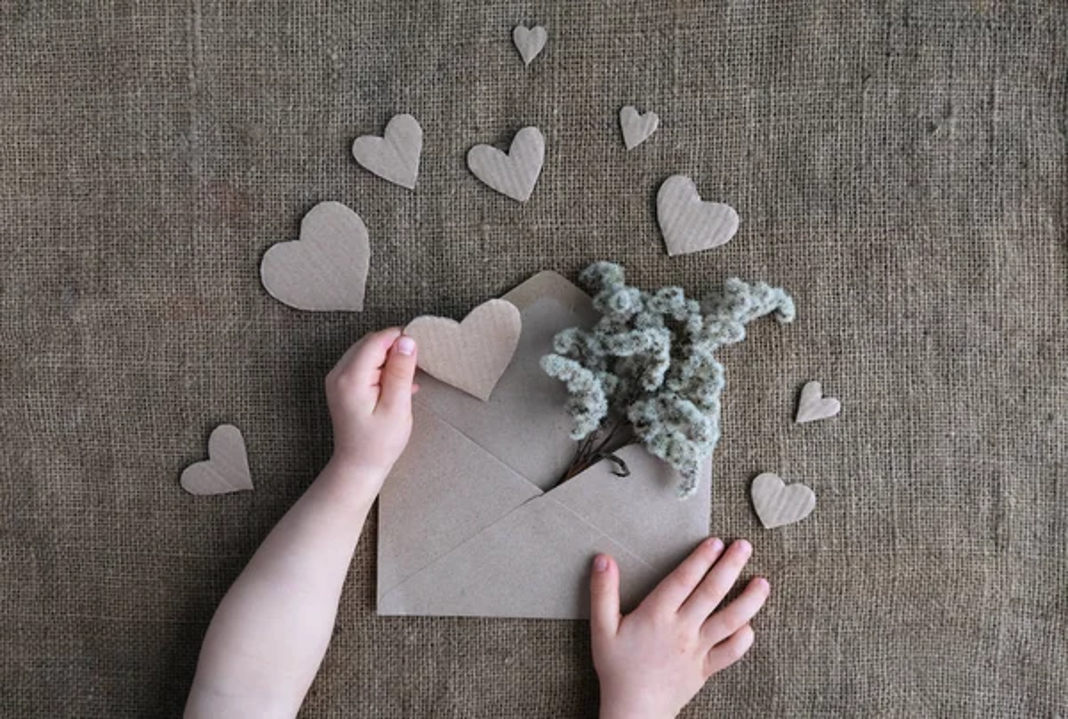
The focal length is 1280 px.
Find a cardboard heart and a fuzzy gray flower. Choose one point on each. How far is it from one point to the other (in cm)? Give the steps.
Cardboard heart: at (469, 346), depth ≈ 61.1 cm
Fuzzy gray flower: at (654, 367), depth ≈ 58.2 cm
Gap across the image ≈ 8.7 cm
Depth gap = 61.1 − 58.2 = 2.9 cm
Straight-line distance = √(gap across the image² + depth gap²) = √(8.7² + 2.9²) = 9.2 cm
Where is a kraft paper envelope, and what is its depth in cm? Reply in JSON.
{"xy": [509, 497], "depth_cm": 62.3}
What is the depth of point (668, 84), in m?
0.619
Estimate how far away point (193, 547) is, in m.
0.634
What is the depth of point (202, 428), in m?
0.634
